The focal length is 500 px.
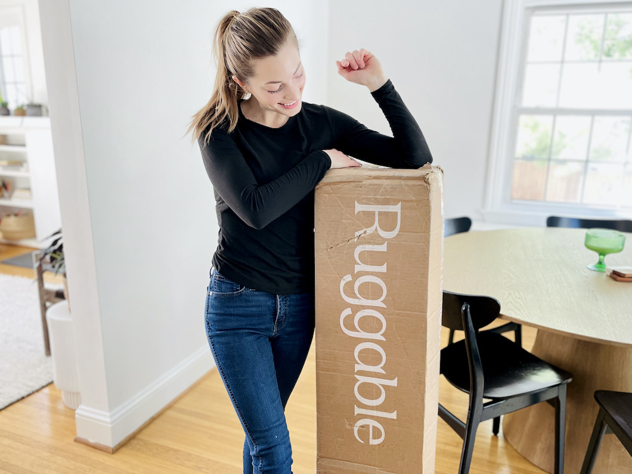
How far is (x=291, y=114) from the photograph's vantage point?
3.69 ft

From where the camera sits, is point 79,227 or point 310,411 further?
point 310,411

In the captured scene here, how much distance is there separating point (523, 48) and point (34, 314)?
408 cm

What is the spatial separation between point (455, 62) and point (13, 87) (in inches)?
176

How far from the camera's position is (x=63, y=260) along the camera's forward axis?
264 centimetres

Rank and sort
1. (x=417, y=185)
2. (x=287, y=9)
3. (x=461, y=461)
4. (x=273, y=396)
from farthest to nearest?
(x=287, y=9) > (x=461, y=461) > (x=273, y=396) > (x=417, y=185)

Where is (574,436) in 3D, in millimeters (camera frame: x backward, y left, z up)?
(-1981, -1014, -784)

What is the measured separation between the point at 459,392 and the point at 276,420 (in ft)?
5.63

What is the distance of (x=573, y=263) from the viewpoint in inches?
86.0

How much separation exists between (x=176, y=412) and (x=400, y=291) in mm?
1799

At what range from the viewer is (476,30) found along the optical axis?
3799 millimetres

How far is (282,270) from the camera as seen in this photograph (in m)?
1.19

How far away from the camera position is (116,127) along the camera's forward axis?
202 cm

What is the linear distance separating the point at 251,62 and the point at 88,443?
74.1 inches

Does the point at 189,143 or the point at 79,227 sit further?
the point at 189,143

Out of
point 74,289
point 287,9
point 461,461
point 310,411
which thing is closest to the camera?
point 461,461

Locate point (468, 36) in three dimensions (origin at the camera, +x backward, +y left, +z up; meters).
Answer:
(-3.82, -1.16, 1.52)

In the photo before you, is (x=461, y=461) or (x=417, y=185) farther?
(x=461, y=461)

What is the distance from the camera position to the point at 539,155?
4.00 meters

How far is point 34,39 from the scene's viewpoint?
4.85m

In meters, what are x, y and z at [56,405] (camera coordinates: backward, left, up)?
(-2.45, 1.29, -0.84)

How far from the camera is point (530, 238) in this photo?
8.64 feet

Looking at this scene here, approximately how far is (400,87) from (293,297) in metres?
3.28
